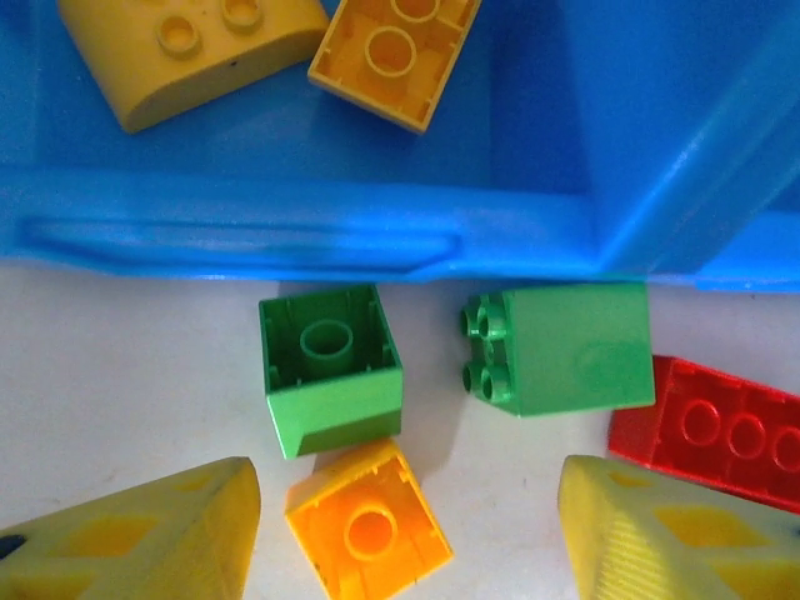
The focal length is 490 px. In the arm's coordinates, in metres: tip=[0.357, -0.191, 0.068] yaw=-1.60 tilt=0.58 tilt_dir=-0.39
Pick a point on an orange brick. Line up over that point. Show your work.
Orange brick: at (370, 526)
Going straight down, the gripper lands at: (380, 447)
Error right in the picture ≈ -0.003 m
Error up in the picture ≈ -0.019 m
Picture right, in the arm's axes = (cos(yaw), sin(yaw)) = (cos(-1.60), sin(-1.60)) = (-0.029, -1.000)
Picture up, in the arm's axes = (-sin(yaw), cos(yaw)) = (1.000, -0.029)
Move = error right × picture right + error up × picture up = -0.003 × (-0.029, -1.000) + (-0.019) × (1.000, -0.029) = (-0.019, 0.004) m
Goal = tip + move = (0.357, -0.191) + (-0.019, 0.004) = (0.338, -0.187) m
Length of the move = √((-0.019)² + 0.004²) = 0.019 m
Lined up to begin with (within 0.02 m)? 0.019 < 0.02, so yes
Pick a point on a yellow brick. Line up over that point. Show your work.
Yellow brick: at (393, 50)
Going straight down, the gripper lands at: (380, 447)
Error right in the picture ≈ 0.003 m
Error up in the picture ≈ 0.102 m
Picture right, in the arm's axes = (cos(yaw), sin(yaw)) = (cos(-1.60), sin(-1.60)) = (-0.029, -1.000)
Picture up, in the arm's axes = (-sin(yaw), cos(yaw)) = (1.000, -0.029)
Move = error right × picture right + error up × picture up = 0.003 × (-0.029, -1.000) + 0.102 × (1.000, -0.029) = (0.102, -0.006) m
Goal = tip + move = (0.357, -0.191) + (0.102, -0.006) = (0.459, -0.197) m
Length of the move = √(0.102² + (-0.006)²) = 0.102 m
Lined up to begin with (within 0.02 m)? 0.102 ≥ 0.02, so no
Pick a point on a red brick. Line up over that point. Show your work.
Red brick: at (719, 431)
Going straight down, the gripper lands at: (380, 447)
Error right in the picture ≈ 0.099 m
Error up in the picture ≈ -0.001 m
Picture right, in the arm's axes = (cos(yaw), sin(yaw)) = (cos(-1.60), sin(-1.60)) = (-0.029, -1.000)
Picture up, in the arm's axes = (-sin(yaw), cos(yaw)) = (1.000, -0.029)
Move = error right × picture right + error up × picture up = 0.099 × (-0.029, -1.000) + (-0.001) × (1.000, -0.029) = (-0.004, -0.099) m
Goal = tip + move = (0.357, -0.191) + (-0.004, -0.099) = (0.353, -0.290) m
Length of the move = √((-0.004)² + (-0.099)²) = 0.099 m
Lined up to begin with (within 0.02 m)? 0.099 ≥ 0.02, so no
